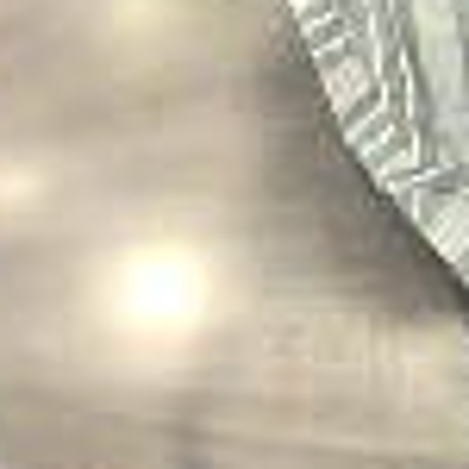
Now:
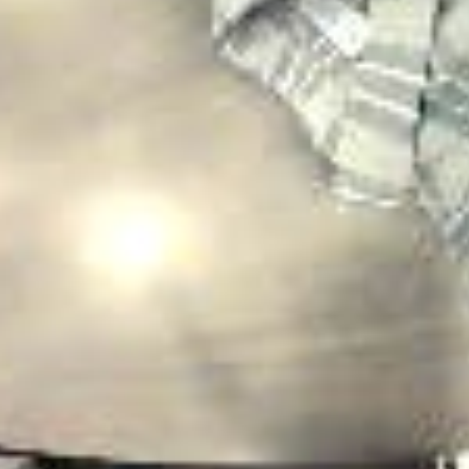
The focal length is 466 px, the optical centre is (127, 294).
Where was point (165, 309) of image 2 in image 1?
[166, 365]
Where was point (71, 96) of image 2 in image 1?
[133, 91]
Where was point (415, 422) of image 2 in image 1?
out of view
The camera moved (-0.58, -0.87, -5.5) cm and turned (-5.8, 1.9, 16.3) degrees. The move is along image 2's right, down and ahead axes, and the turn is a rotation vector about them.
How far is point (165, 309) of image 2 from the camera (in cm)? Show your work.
Same point in image 1: (166, 365)
Lens distortion: small
Corrected for the turn = (166, 365) rotated by (5.8, -1.9, -16.3) degrees = (162, 306)
Disparity in x = 162 - 165 = -3 px, too small to triangulate
Depth ≈ 36.1 cm
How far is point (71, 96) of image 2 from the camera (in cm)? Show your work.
Same point in image 1: (133, 91)
Lens distortion: too large to triangulate
Depth ≈ 33.4 cm
